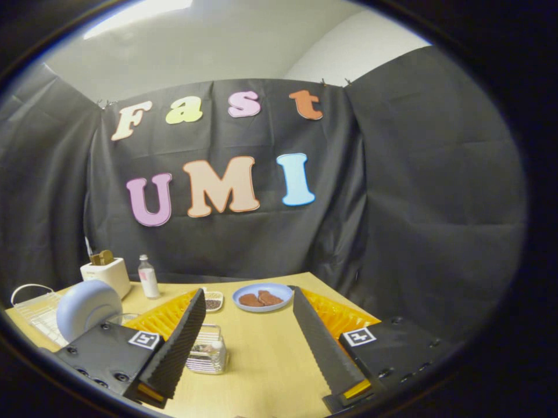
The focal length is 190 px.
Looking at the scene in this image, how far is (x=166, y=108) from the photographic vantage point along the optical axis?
875 mm

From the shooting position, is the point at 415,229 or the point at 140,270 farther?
the point at 415,229

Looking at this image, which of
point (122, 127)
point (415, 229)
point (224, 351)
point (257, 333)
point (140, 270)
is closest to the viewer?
point (224, 351)

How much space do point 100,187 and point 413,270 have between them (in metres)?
1.737

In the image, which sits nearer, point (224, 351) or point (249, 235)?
point (224, 351)

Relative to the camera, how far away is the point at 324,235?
96.6 centimetres

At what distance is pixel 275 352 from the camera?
0.290 meters

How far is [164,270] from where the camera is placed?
86.3 centimetres

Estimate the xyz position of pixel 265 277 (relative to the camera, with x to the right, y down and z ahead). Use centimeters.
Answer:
(-6.3, 40.3, 92.3)

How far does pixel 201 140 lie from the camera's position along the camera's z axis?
92.4 centimetres

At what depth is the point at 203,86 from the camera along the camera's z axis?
93.4cm

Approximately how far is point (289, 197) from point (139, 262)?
3.082 feet

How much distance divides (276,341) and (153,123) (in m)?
1.319

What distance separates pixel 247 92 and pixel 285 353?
1410 mm

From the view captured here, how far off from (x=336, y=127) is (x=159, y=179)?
108.8 cm

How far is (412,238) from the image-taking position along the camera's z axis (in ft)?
2.315

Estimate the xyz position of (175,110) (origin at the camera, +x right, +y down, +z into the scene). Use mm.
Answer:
(-602, -709, 890)

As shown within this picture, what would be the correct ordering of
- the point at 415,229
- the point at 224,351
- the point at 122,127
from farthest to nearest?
the point at 122,127 → the point at 415,229 → the point at 224,351

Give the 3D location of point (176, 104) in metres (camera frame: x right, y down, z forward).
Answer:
(-0.609, -0.767, 0.890)

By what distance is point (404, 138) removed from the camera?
0.741 metres

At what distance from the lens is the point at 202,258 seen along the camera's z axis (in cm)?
90.9

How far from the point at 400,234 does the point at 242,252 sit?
0.802 metres

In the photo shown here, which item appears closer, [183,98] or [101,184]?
[101,184]
